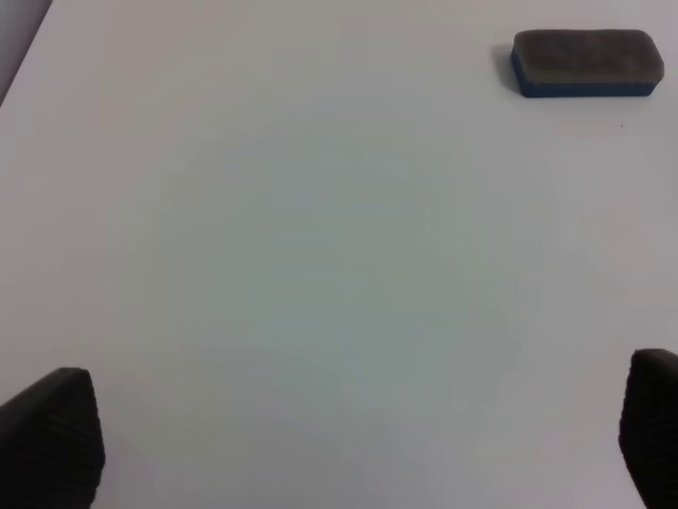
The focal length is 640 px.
Input: i need the depth for the spot at (211,382)
[centimetres] Just the number.
Output: 36.7
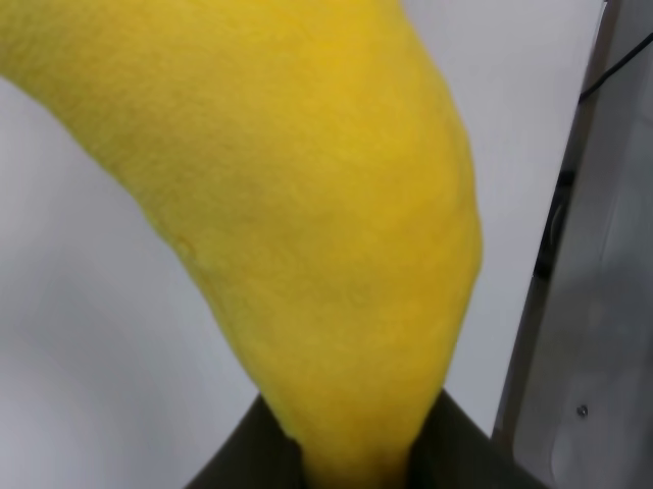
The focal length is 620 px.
Input: i need the depth for the spot at (16,296)
[centimetres] Just the number.
Output: 32.9
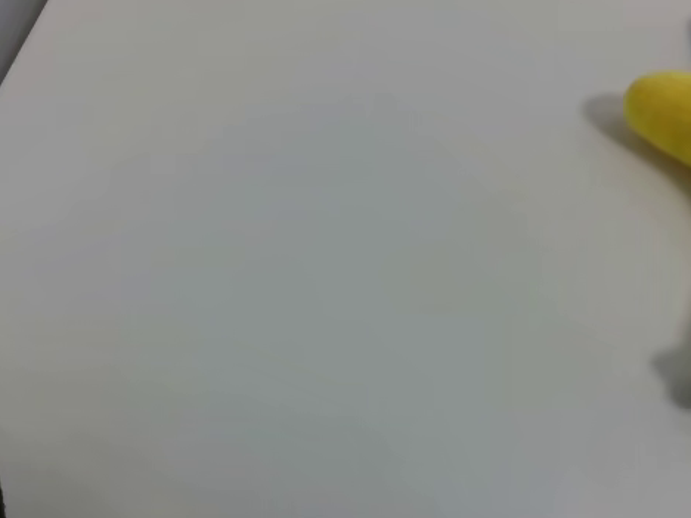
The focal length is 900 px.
Input: i need the depth for the spot at (285,166)
[centimetres] Just the number.
Output: 46.3
